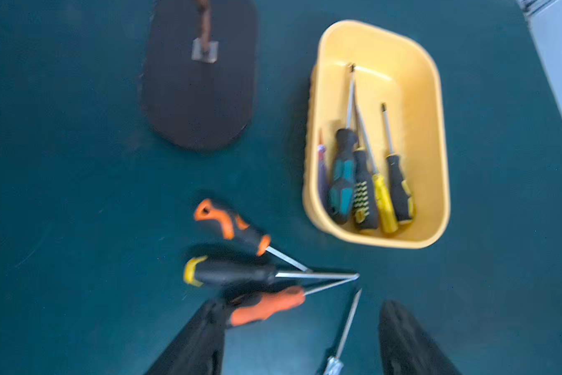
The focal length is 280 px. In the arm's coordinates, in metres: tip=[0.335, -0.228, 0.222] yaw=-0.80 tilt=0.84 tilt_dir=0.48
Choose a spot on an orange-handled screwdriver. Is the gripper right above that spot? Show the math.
Orange-handled screwdriver: at (253, 308)
Spot straight below the gripper: (244, 282)
Error right in the image ≈ 0.010 m
Error up in the image ≈ -0.021 m
Image right, in the arm's axes = (cos(yaw), sin(yaw)) = (cos(-0.80), sin(-0.80)) = (0.697, -0.717)
Image up, in the arm's axes = (-sin(yaw), cos(yaw)) = (0.717, 0.697)
Move = error right × image right + error up × image up = 0.010 × (0.697, -0.717) + (-0.021) × (0.717, 0.697) = (-0.008, -0.022) m
New position = tip + move = (0.335, -0.228) + (-0.008, -0.022) = (0.327, -0.250) m
Length of the move = √((-0.008)² + (-0.022)²) = 0.023 m
Lined up (within 0.02 m)? 0.023 ≥ 0.02, so no
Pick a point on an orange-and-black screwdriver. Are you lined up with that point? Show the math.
Orange-and-black screwdriver: at (222, 218)
Spot straight below the gripper: (244, 282)
Error right in the image ≈ -0.024 m
Error up in the image ≈ 0.056 m
Image right, in the arm's axes = (cos(yaw), sin(yaw)) = (cos(-0.80), sin(-0.80)) = (0.697, -0.717)
Image up, in the arm's axes = (-sin(yaw), cos(yaw)) = (0.717, 0.697)
Move = error right × image right + error up × image up = -0.024 × (0.697, -0.717) + 0.056 × (0.717, 0.697) = (0.023, 0.056) m
New position = tip + move = (0.335, -0.228) + (0.023, 0.056) = (0.358, -0.172) m
Length of the move = √(0.023² + 0.056²) = 0.061 m
Lined up (within 0.02 m)? 0.061 ≥ 0.02, so no
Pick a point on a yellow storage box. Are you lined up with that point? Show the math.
Yellow storage box: at (397, 77)
Spot straight below the gripper: (244, 282)
Error right in the image ≈ 0.199 m
Error up in the image ≈ 0.251 m
Image right, in the arm's axes = (cos(yaw), sin(yaw)) = (cos(-0.80), sin(-0.80)) = (0.697, -0.717)
Image up, in the arm's axes = (-sin(yaw), cos(yaw)) = (0.717, 0.697)
Move = error right × image right + error up × image up = 0.199 × (0.697, -0.717) + 0.251 × (0.717, 0.697) = (0.319, 0.032) m
New position = tip + move = (0.335, -0.228) + (0.319, 0.032) = (0.654, -0.196) m
Length of the move = √(0.319² + 0.032²) = 0.321 m
Lined up (within 0.02 m)? 0.321 ≥ 0.02, so no
